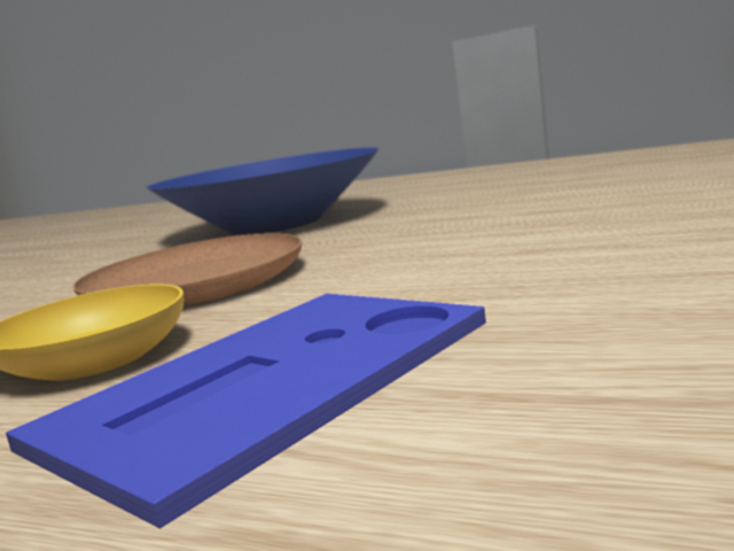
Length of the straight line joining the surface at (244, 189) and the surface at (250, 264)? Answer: approximately 4.6 inches
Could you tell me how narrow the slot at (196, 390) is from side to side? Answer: approximately 0.9 inches
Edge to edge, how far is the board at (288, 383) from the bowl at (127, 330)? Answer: approximately 1.0 inches
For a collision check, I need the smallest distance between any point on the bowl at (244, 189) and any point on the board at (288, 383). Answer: approximately 9.9 inches
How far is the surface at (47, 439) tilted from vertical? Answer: approximately 90 deg
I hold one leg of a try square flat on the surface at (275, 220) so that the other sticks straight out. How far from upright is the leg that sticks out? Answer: approximately 38 deg
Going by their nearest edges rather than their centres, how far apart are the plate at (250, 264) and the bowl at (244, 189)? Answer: approximately 2.2 inches
